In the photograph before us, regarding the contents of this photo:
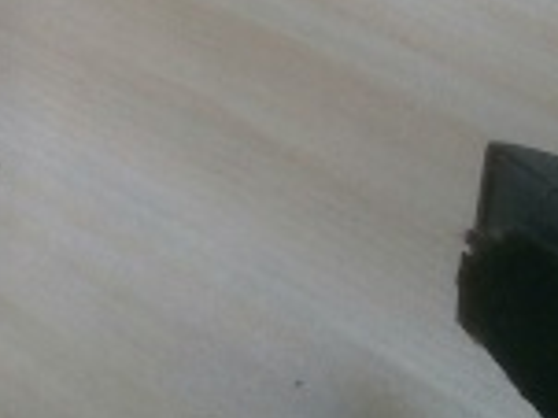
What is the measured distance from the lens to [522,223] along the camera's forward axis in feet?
0.309

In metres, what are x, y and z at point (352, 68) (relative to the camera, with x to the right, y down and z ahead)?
(0.015, -0.029, 0.169)

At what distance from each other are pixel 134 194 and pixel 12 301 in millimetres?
30

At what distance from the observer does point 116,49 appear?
167 millimetres

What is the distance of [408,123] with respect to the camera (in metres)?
0.164

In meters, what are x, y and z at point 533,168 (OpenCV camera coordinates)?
(0.027, -0.005, 0.093)

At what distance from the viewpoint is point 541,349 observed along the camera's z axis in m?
0.091

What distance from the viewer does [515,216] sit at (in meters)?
0.096

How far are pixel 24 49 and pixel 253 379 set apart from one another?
0.084 meters

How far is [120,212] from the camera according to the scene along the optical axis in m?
0.151

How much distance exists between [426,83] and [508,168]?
0.076 m

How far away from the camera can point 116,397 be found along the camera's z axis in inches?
5.36

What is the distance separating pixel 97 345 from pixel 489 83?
0.094 m

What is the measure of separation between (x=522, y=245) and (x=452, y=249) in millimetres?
61

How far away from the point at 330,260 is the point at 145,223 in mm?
35

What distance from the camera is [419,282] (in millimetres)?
150

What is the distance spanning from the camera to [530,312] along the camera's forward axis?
3.63 inches

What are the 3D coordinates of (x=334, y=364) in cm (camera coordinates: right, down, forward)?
(0.9, 2.6, 14.2)
